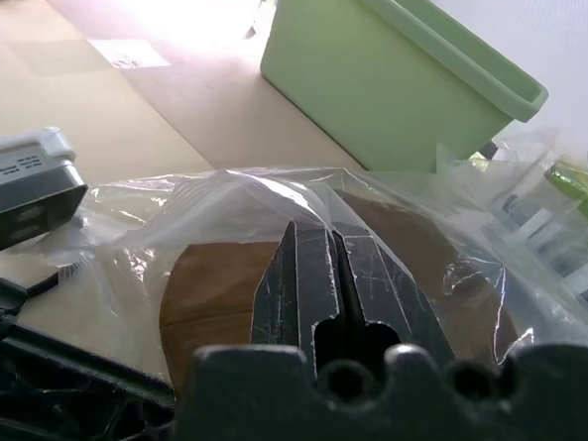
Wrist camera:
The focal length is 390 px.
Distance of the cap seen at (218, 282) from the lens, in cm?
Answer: 16.0 cm.
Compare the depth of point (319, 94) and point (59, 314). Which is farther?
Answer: Point (319, 94).
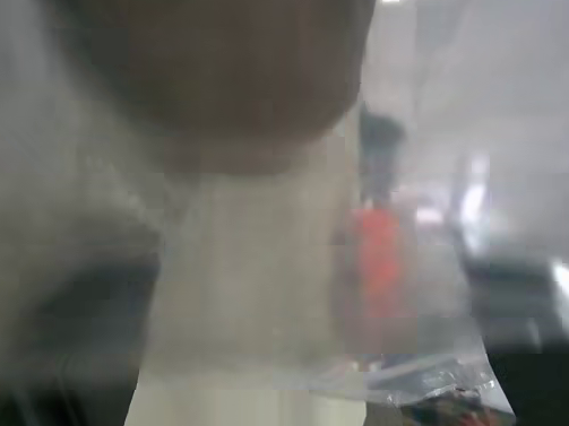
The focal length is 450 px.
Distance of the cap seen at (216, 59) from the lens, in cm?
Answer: 9.2 cm.
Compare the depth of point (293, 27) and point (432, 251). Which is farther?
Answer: Point (432, 251).
